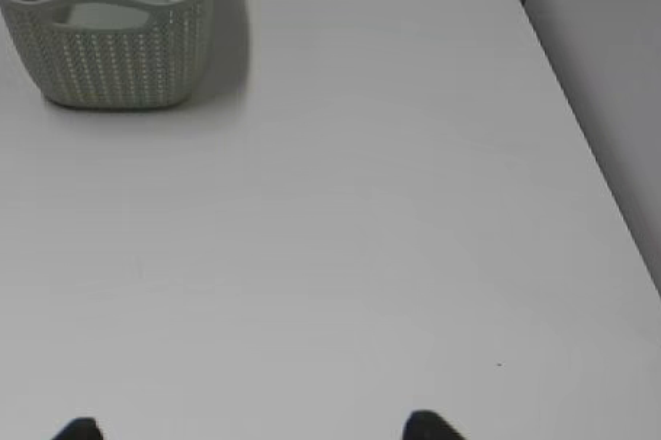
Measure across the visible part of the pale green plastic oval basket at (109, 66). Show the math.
Real size ≈ 13.1 cm
Edge pixels: (19, 55), (207, 55)
Size in pixels = 207 - 19 = 188 px
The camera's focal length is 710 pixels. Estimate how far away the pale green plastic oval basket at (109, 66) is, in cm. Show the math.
Depth = focal length × real size / size in pixels = 710 × 13.1 / 188 = 49.5 cm
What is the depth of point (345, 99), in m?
0.551
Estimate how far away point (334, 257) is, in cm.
44.9
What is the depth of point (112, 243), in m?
0.454
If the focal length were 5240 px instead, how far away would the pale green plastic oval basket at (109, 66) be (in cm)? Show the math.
Depth = focal length × real size / size in pixels = 5240 × 13.1 / 188 = 365.1 cm
